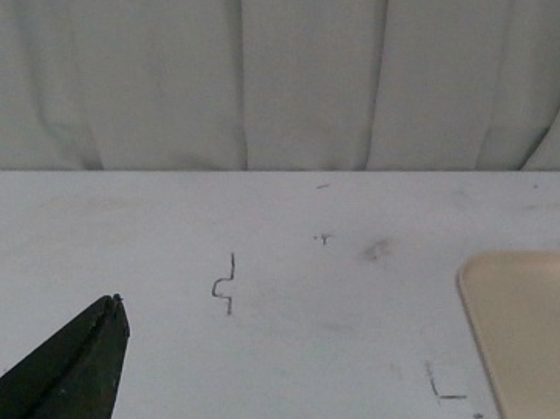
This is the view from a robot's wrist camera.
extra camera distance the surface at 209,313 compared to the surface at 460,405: 0.08m
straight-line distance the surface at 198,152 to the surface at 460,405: 0.34m
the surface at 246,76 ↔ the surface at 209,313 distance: 0.21m
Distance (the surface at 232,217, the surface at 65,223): 0.15m
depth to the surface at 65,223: 0.56m
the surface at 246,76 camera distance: 0.54m
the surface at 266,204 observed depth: 0.58m
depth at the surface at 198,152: 0.61m
